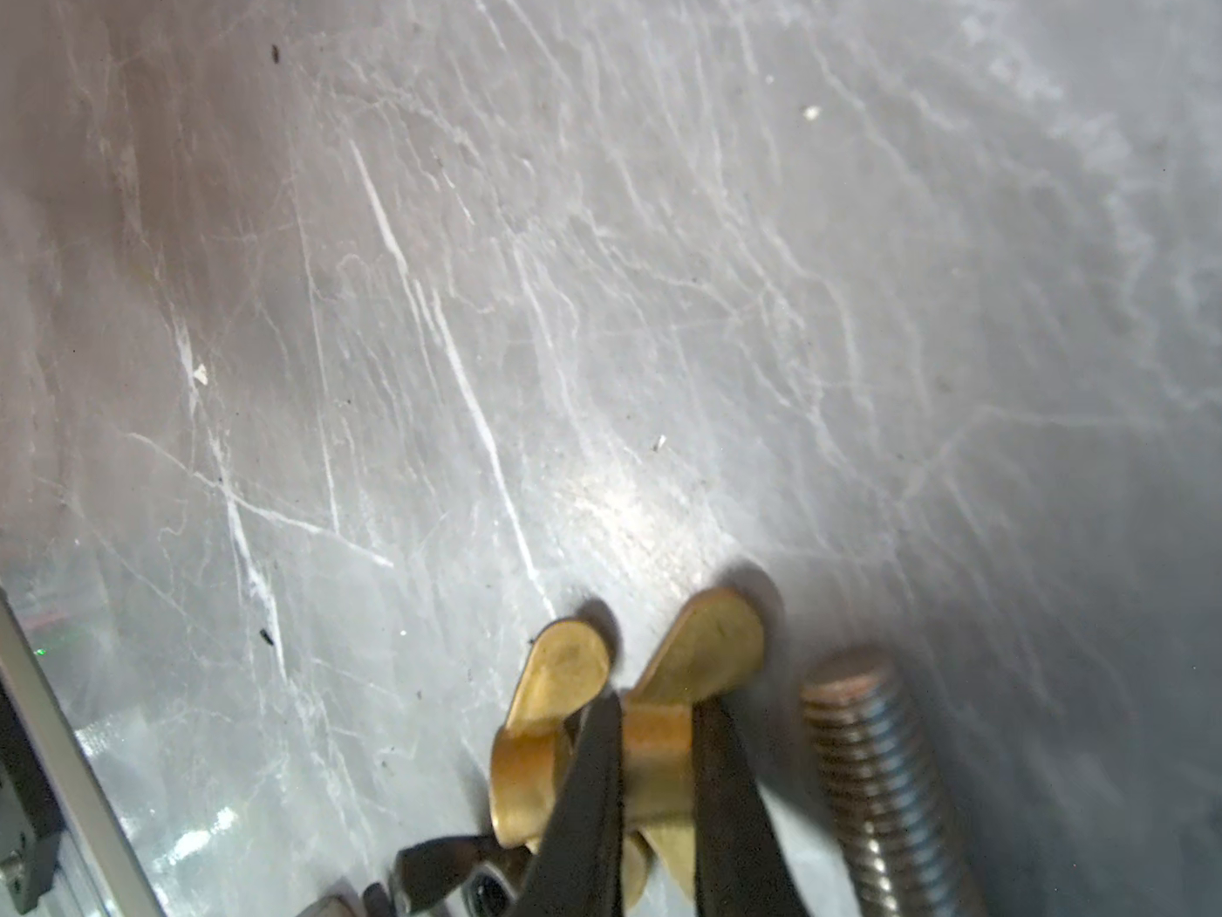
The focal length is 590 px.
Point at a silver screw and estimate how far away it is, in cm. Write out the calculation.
Pixel: (890, 805)
Opposite edges: (834, 817), (941, 785)
Span in the image = √((941 − 834)² + (817 − 785)²) = 112 px
Actual span ≈ 1.4 cm
Depth = focal length × actual span ÷ span in the image = 590 × 1.4 ÷ 112 = 7.4 cm
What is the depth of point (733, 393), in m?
0.09
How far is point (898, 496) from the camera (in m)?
0.08
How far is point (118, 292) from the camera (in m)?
0.20
